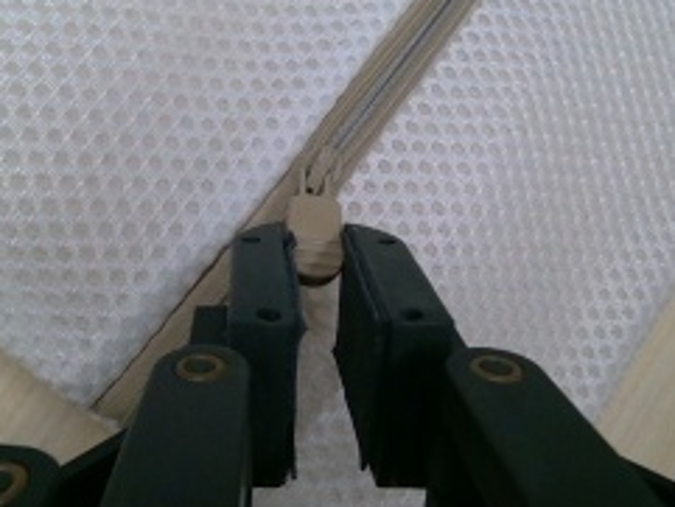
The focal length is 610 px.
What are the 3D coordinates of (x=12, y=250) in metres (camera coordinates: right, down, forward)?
(-0.063, -0.001, 0.112)

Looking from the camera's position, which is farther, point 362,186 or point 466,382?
point 362,186

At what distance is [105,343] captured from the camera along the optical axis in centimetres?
11.4

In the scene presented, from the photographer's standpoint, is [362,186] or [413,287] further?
[362,186]

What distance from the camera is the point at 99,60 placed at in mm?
124

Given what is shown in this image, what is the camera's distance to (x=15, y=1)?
12.3cm

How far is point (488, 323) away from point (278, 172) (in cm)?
5.6

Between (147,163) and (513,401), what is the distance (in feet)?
0.286

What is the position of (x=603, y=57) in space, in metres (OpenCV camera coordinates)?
(0.064, -0.048, 0.157)

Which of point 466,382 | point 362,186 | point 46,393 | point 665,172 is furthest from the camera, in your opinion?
point 665,172

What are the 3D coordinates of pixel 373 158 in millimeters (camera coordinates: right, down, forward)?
(7, -21, 135)

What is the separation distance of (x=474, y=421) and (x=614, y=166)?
10.9 centimetres

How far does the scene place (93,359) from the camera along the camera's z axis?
0.113 meters

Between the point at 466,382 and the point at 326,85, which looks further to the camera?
the point at 326,85

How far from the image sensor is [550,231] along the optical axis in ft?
0.472

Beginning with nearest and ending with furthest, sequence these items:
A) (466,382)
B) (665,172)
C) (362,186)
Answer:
(466,382)
(362,186)
(665,172)

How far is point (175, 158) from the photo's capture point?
124mm

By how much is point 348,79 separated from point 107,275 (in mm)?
68

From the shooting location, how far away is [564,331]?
14.0 centimetres

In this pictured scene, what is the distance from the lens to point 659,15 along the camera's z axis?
0.164 metres

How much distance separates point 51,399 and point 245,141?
0.066 metres

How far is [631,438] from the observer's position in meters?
0.139

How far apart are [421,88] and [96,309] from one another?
8.6cm
